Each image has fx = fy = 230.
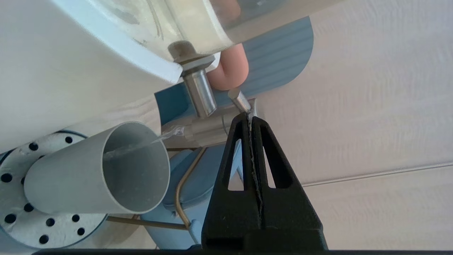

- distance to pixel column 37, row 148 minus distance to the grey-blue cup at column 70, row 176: 56mm
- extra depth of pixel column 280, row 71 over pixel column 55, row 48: 899mm
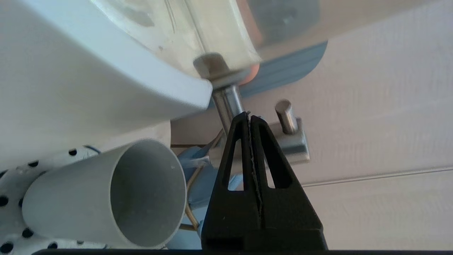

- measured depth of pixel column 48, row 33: 54mm
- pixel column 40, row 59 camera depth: 62mm
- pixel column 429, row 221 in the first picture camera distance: 1019mm
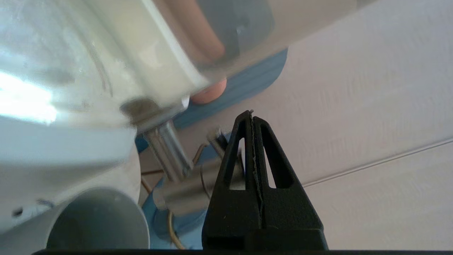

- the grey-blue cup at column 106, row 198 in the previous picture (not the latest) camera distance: 136mm
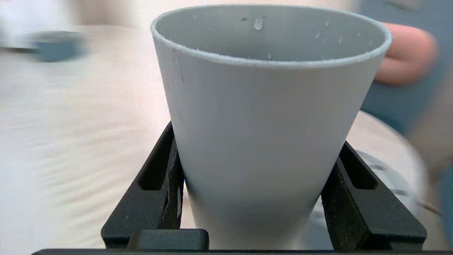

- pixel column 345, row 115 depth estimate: 62mm
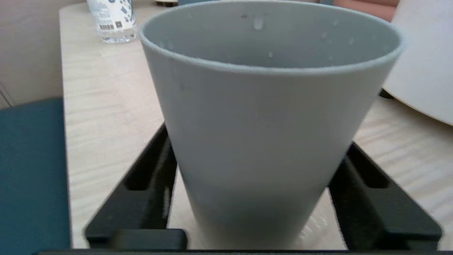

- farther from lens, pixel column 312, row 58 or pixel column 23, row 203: Pixel column 23, row 203
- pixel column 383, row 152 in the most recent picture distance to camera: 189mm
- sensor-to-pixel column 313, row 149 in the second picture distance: 1029mm
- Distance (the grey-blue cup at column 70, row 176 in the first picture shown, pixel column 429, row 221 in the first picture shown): 1370mm
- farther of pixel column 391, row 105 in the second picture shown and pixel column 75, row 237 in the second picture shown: Pixel column 391, row 105 in the second picture shown
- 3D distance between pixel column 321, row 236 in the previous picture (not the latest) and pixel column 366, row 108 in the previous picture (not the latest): 1057mm
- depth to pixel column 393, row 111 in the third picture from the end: 895mm
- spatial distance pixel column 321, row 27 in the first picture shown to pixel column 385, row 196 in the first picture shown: 790mm
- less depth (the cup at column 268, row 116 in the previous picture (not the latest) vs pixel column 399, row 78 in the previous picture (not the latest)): The cup at column 268, row 116 in the previous picture (not the latest)
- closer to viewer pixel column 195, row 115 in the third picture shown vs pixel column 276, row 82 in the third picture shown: Pixel column 276, row 82 in the third picture shown
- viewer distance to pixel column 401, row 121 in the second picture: 889mm
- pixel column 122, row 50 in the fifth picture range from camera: 400mm
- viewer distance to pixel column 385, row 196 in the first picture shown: 1033mm
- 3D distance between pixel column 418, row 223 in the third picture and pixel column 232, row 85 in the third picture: 1034mm
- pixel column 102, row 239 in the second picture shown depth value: 153mm
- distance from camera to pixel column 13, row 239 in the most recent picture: 417mm
